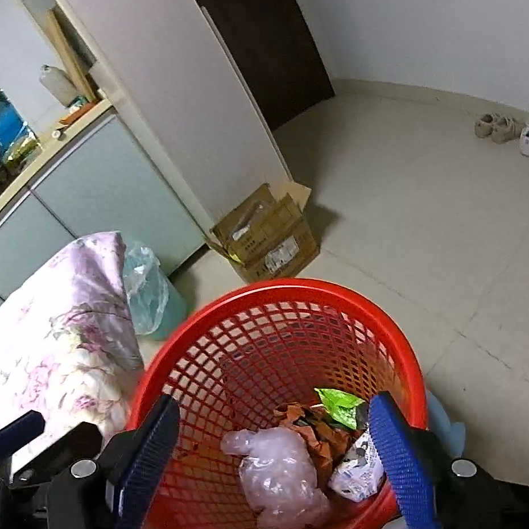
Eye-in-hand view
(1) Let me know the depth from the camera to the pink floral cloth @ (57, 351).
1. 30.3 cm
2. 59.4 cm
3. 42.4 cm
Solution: 1.
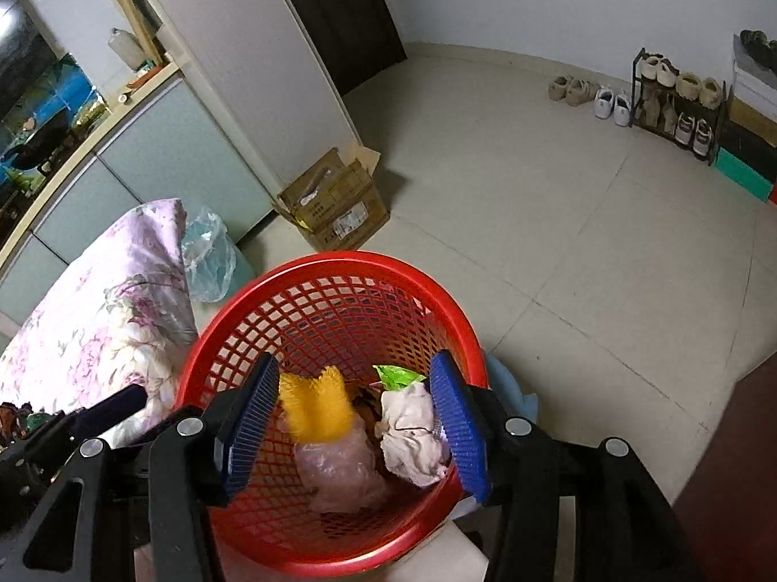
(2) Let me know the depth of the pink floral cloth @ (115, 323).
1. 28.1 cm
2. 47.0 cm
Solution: 1.
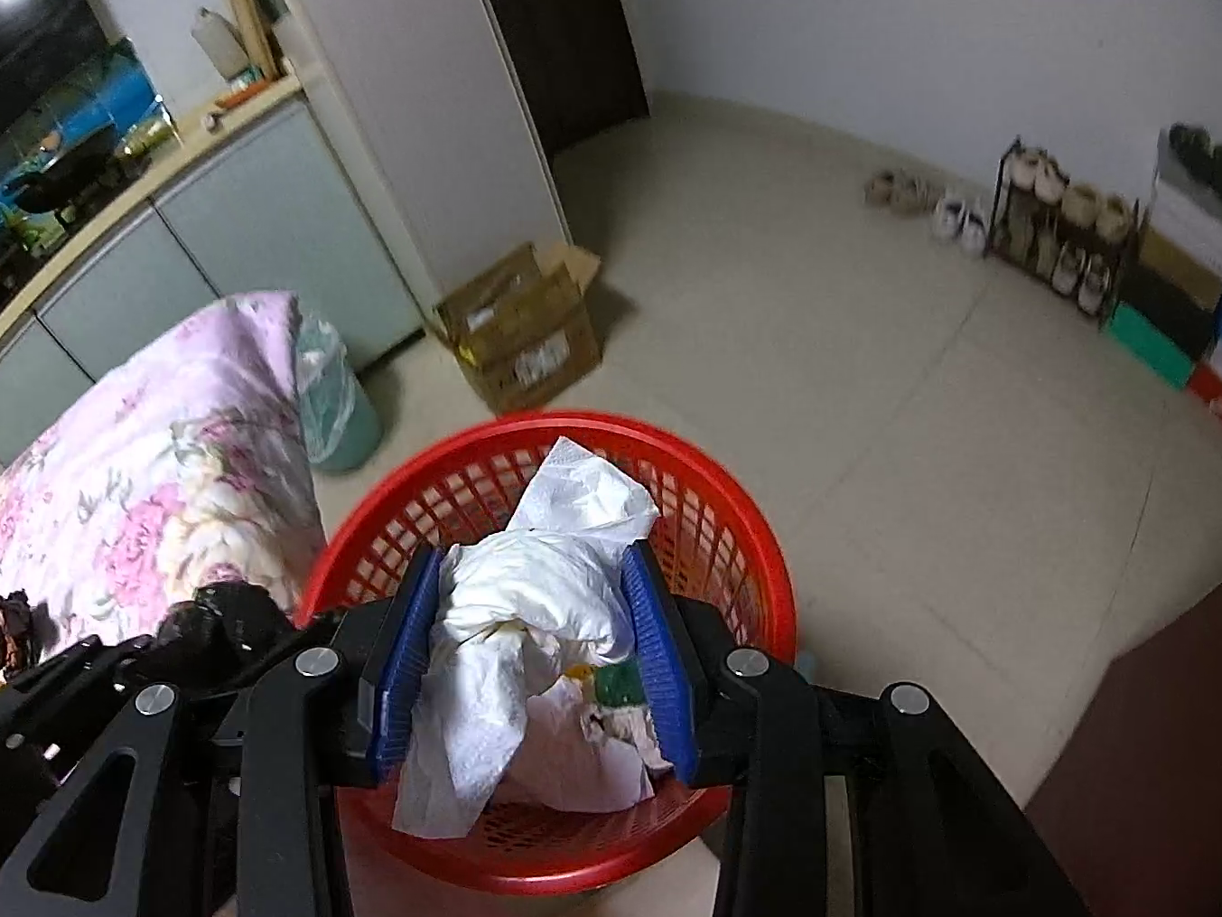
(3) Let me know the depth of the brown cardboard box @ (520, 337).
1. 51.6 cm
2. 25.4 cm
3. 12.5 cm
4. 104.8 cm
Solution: 4.
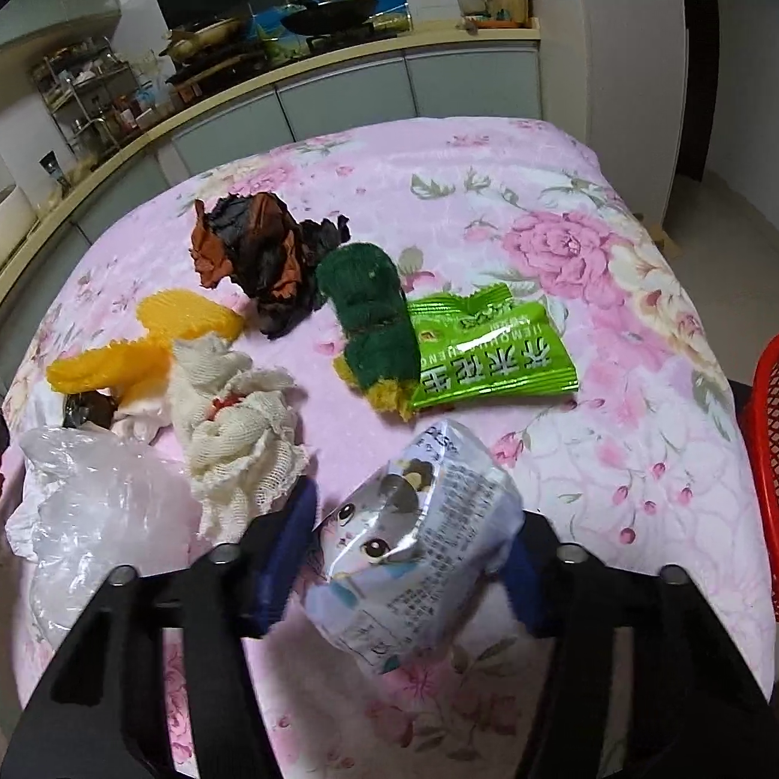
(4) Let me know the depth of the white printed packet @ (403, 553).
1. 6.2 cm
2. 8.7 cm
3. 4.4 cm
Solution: 2.
